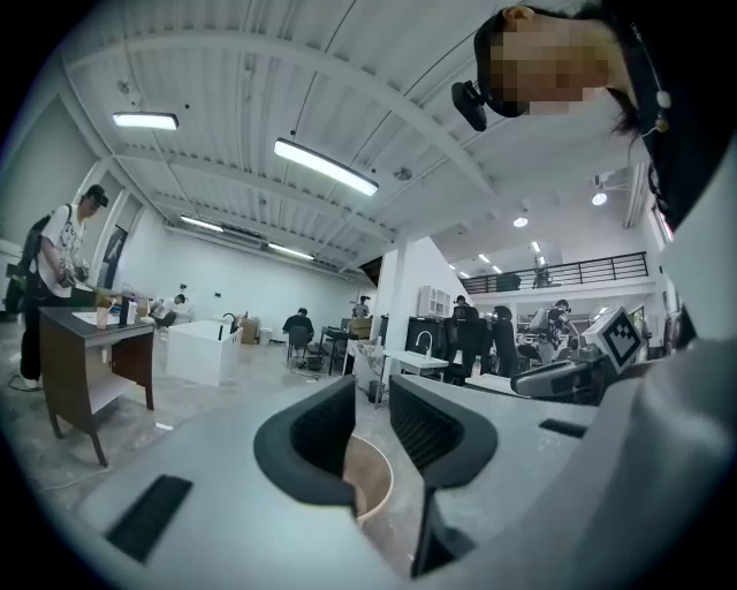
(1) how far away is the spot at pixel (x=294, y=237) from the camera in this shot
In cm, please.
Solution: Around 384.8 centimetres
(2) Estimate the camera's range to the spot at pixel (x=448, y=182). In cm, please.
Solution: Around 181.9 centimetres
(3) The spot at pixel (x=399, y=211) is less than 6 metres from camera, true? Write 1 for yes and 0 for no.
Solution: 1
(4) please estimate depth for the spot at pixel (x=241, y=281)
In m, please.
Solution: Around 4.209 metres
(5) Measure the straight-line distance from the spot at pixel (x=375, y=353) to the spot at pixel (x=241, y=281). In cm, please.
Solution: Around 425.4 centimetres
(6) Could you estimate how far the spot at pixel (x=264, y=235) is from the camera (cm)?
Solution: Around 401.0 centimetres
